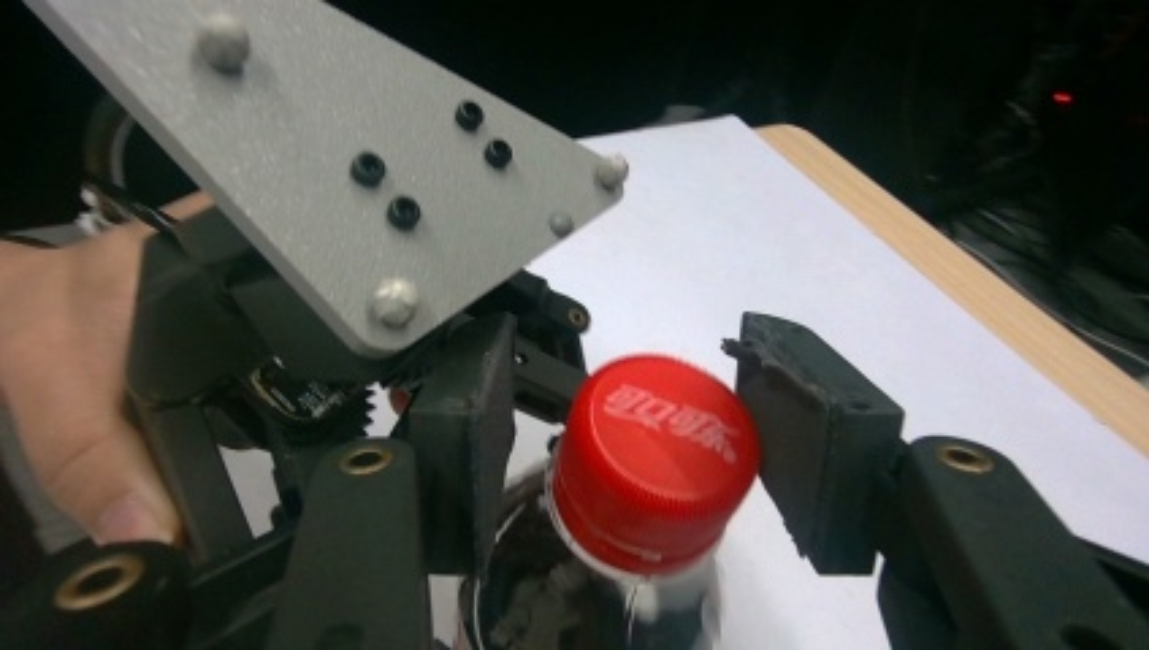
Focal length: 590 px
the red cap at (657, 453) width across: 1.2 in
